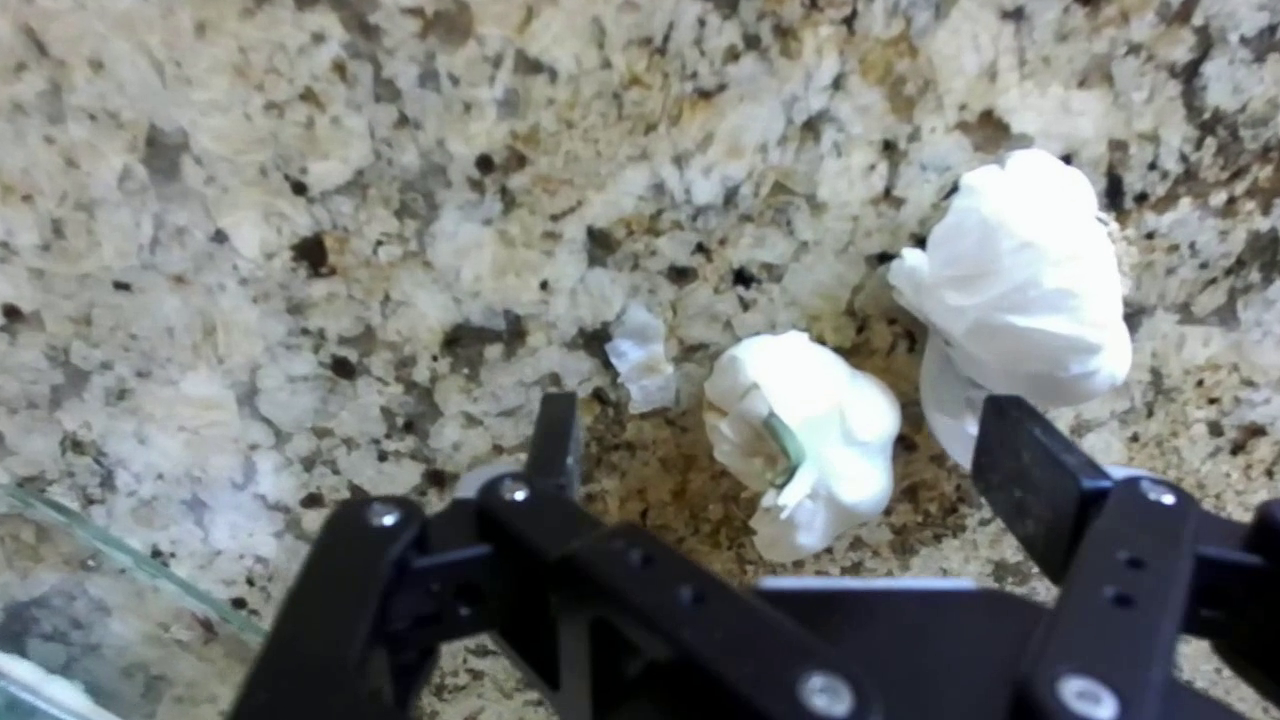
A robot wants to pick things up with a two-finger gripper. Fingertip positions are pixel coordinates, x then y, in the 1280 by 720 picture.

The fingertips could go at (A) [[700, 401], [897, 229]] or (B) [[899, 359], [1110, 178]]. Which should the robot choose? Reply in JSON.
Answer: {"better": "B", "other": "finger_hits_object"}

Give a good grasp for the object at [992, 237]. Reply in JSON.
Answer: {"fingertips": [[952, 130], [1031, 406]]}

